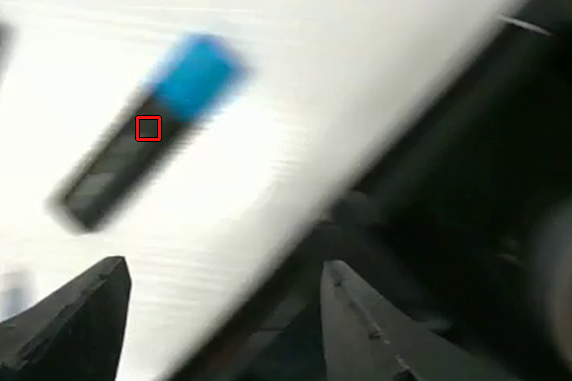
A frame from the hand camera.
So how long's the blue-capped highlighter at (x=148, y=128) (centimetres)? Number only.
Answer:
10.7
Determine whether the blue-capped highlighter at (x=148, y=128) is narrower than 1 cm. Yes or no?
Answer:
no
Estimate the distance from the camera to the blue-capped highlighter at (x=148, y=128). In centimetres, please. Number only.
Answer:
27.9
